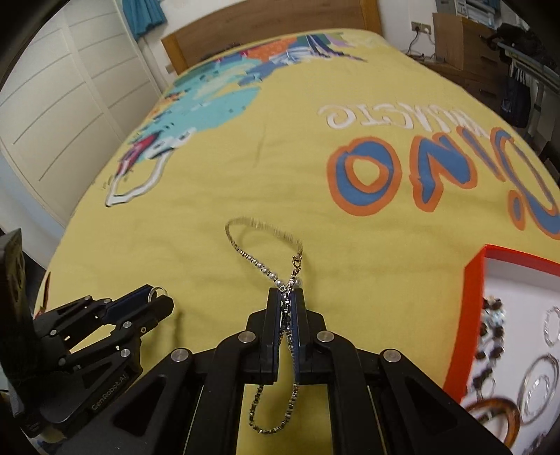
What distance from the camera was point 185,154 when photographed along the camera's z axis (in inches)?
13.26

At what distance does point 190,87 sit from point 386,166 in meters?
1.17

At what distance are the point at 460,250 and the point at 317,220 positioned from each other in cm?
13.3

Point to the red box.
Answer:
(470, 314)

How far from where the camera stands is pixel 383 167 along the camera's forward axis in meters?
0.20

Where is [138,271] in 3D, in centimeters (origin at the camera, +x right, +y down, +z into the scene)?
(-18.2, 3.9, 22.1)

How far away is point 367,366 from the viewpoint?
0.06 meters

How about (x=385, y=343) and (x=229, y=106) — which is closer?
(x=385, y=343)

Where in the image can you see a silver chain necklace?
(260, 266)

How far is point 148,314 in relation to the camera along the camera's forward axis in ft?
0.43

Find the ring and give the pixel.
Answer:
(155, 288)

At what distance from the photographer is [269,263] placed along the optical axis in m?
0.18

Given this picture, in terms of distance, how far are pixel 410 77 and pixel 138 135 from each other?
0.93 metres

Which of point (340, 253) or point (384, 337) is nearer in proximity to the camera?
point (384, 337)

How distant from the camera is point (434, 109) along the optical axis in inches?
10.11

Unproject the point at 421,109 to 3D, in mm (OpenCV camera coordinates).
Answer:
(233, -221, 263)

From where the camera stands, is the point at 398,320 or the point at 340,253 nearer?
the point at 398,320

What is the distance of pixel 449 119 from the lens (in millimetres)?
231

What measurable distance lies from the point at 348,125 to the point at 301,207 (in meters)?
0.16

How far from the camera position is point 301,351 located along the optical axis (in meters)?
0.07
